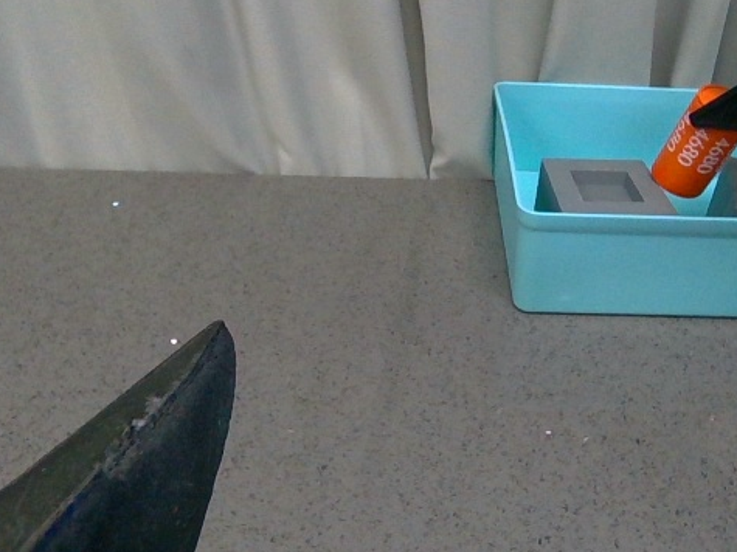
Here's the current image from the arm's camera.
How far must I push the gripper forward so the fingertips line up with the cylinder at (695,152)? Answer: Approx. 0.361 m.
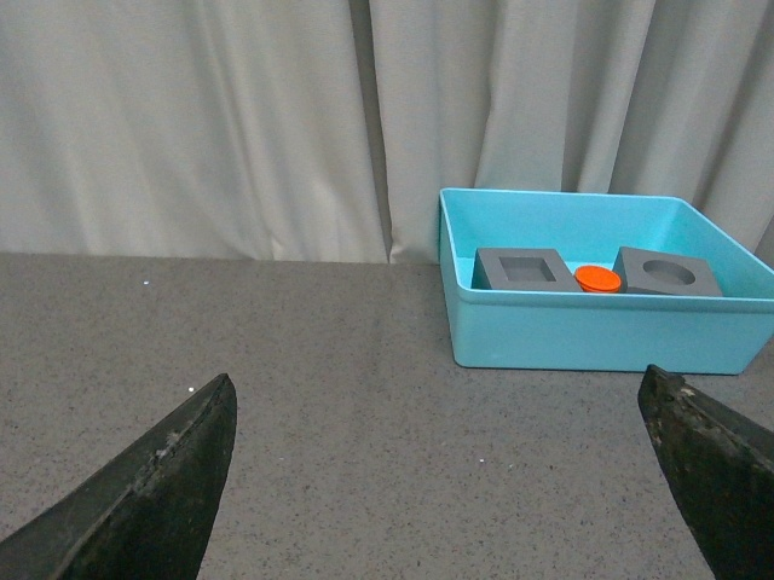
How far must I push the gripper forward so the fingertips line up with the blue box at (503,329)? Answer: Approx. 0.296 m.
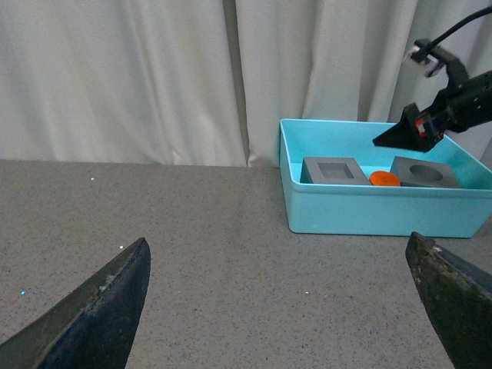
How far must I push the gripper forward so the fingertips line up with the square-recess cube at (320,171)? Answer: Approx. 0.362 m.
